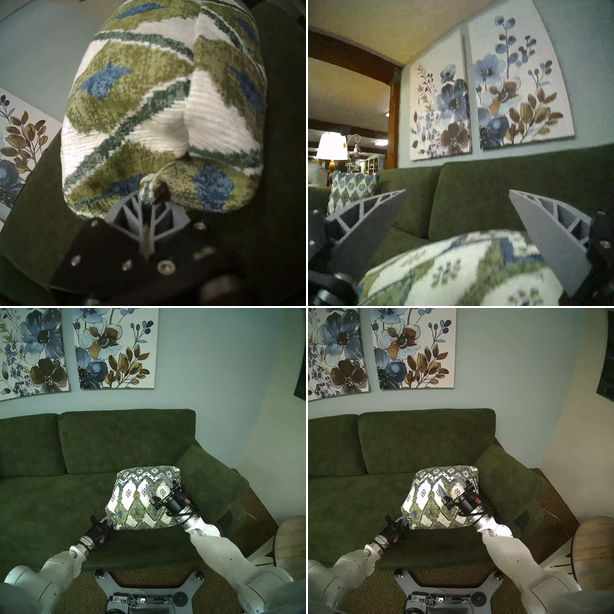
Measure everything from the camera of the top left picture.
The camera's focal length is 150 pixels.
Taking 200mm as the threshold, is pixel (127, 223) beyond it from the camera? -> No.
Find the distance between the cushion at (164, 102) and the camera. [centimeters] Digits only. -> 8.5
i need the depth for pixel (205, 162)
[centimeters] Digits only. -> 9.6
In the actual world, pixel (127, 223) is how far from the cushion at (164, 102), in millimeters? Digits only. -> 75
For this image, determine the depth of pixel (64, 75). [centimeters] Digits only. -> 105.1
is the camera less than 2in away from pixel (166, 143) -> No.
